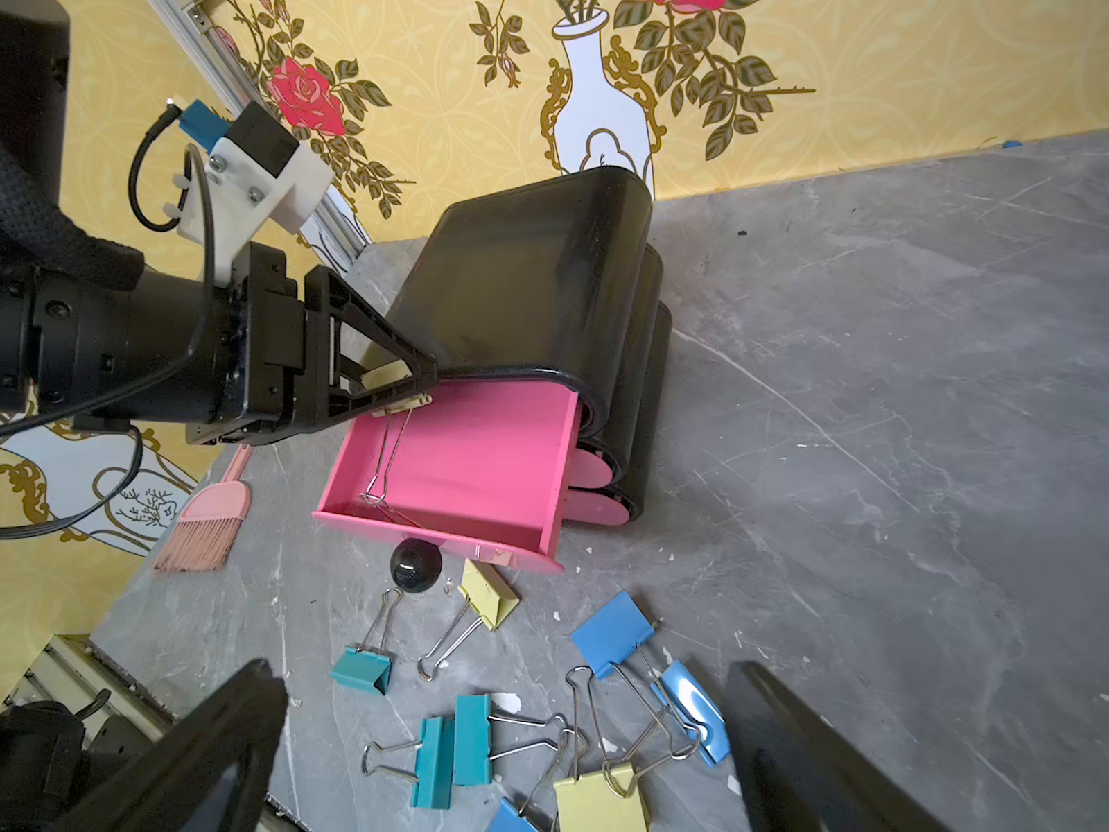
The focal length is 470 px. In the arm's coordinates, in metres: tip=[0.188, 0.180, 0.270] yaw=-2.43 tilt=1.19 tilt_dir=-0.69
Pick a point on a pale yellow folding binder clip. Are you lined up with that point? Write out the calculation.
Pale yellow folding binder clip: at (486, 591)
Spot straight below the gripper: (665, 788)
Offset right in the image: about -0.111 m
Offset up in the image: about 0.121 m
Image right, in the arm's axes = (cos(yaw), sin(yaw)) = (cos(-2.43), sin(-2.43)) = (-0.757, -0.653)
Image up, in the arm's axes = (-sin(yaw), cos(yaw)) = (0.653, -0.757)
Move = offset right * image right + offset up * image up = -0.111 * (-0.757, -0.653) + 0.121 * (0.653, -0.757) = (0.163, -0.019) m
New position = tip + move = (0.188, 0.180) + (0.163, -0.019) = (0.351, 0.161) m
Length of the move = sqrt(0.163^2 + (-0.019)^2) = 0.164 m
Lined up (within 0.02 m)? 0.164 >= 0.02, so no
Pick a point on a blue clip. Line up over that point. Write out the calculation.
Blue clip: at (611, 634)
Spot straight below the gripper: (665, 788)
Offset right in the image: about -0.016 m
Offset up in the image: about 0.081 m
Image right, in the arm's axes = (cos(yaw), sin(yaw)) = (cos(-2.43), sin(-2.43)) = (-0.757, -0.653)
Image up, in the arm's axes = (-sin(yaw), cos(yaw)) = (0.653, -0.757)
Move = offset right * image right + offset up * image up = -0.016 * (-0.757, -0.653) + 0.081 * (0.653, -0.757) = (0.065, -0.051) m
New position = tip + move = (0.188, 0.180) + (0.065, -0.051) = (0.253, 0.129) m
Length of the move = sqrt(0.065^2 + (-0.051)^2) = 0.083 m
Lined up already (within 0.02 m)? 0.083 >= 0.02, so no
